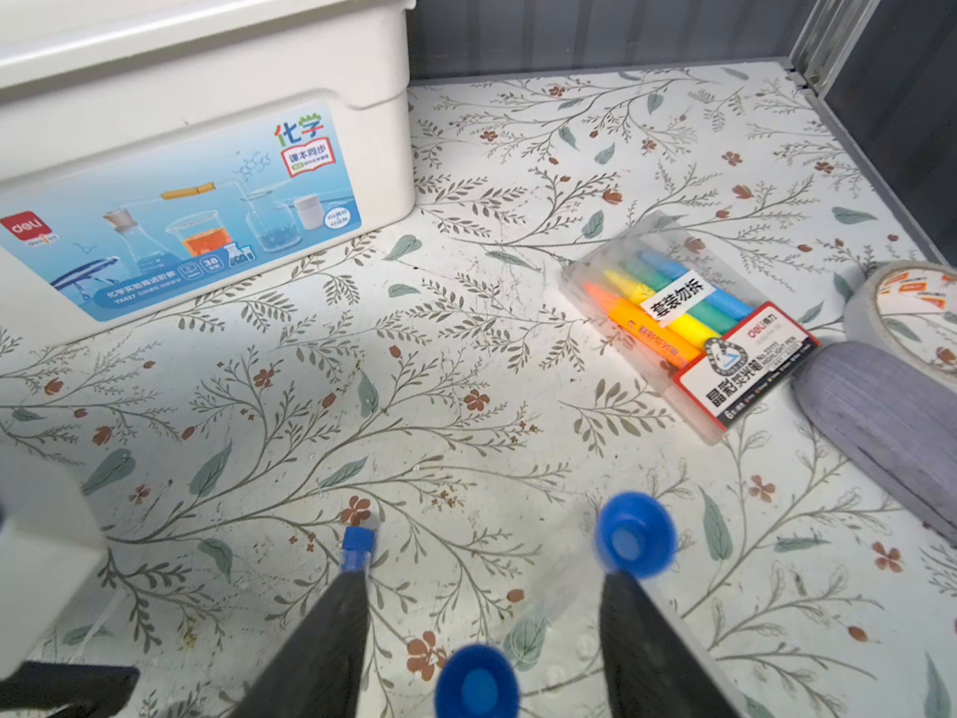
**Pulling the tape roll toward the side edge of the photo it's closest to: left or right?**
Right

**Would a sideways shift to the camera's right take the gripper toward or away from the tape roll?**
Toward

